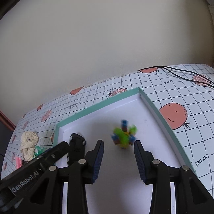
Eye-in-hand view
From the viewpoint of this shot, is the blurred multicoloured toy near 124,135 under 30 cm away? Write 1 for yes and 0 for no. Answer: 1
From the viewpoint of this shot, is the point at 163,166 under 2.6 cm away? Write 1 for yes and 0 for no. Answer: 0
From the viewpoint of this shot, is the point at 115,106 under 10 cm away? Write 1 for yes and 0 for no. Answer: 0
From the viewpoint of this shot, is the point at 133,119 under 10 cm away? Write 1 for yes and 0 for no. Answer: 0
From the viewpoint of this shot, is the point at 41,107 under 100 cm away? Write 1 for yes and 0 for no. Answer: 1
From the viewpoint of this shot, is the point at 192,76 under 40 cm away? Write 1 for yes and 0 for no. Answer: 1
